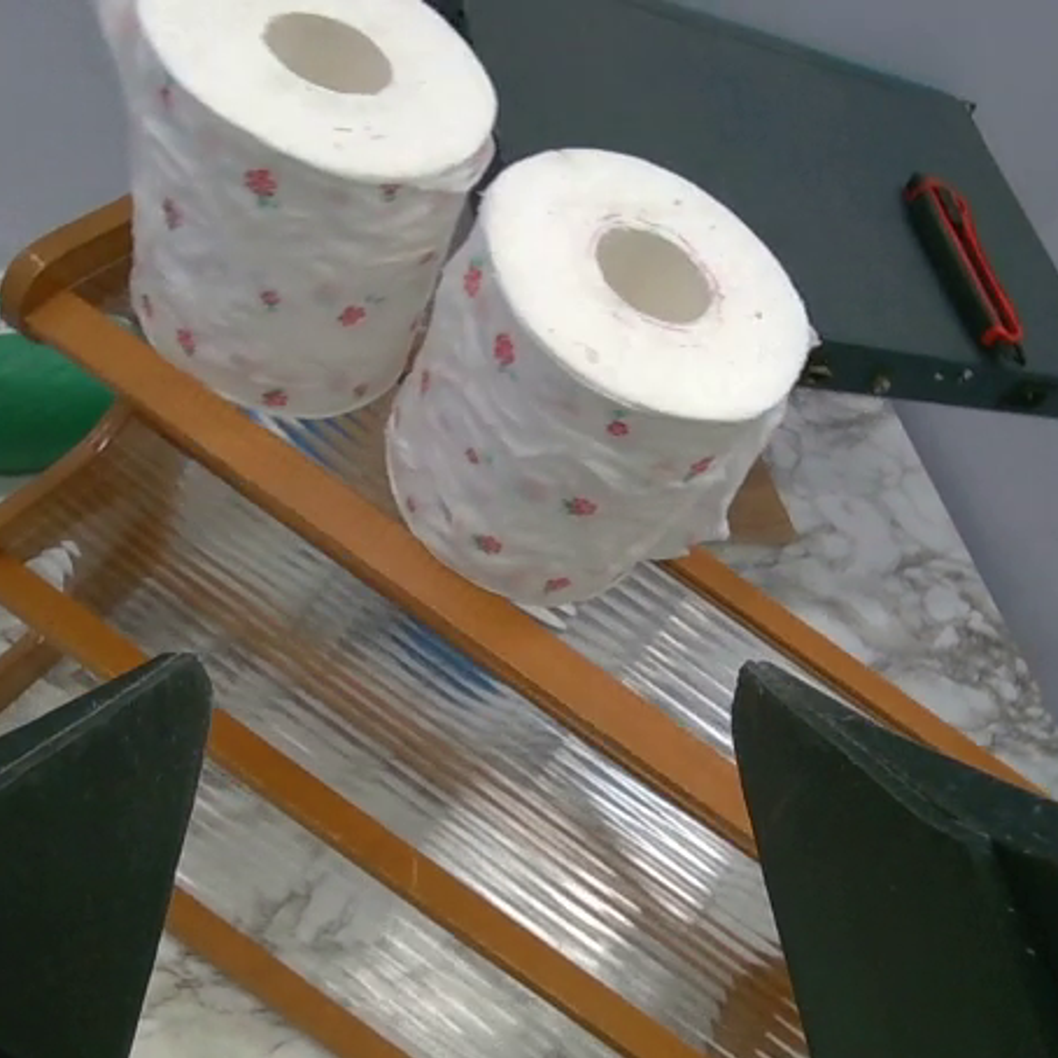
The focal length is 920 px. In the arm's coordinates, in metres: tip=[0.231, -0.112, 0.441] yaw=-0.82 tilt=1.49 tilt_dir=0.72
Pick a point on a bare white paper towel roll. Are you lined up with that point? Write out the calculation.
Bare white paper towel roll: pixel (313, 133)
Going straight down, the gripper lands at: (210, 1042)
Offset right in the image ≈ -0.041 m, ignoring height (the point only appears right of the landing spot because of the viewpoint)
Offset up in the image ≈ 0.176 m
Image right, in the arm's axes = (cos(yaw), sin(yaw)) = (cos(-0.82), sin(-0.82)) = (0.682, -0.731)
Image up, in the arm's axes = (-sin(yaw), cos(yaw)) = (0.731, 0.682)
Move = offset right × image right + offset up × image up = -0.041 × (0.682, -0.731) + 0.176 × (0.731, 0.682) = (0.101, 0.150) m
Target = tip + move = (0.231, -0.112) + (0.101, 0.150) = (0.332, 0.038) m
Length of the move = √(0.101² + 0.150²) = 0.181 m
Lined up (within 0.02 m)? 0.181 ≥ 0.02, so no
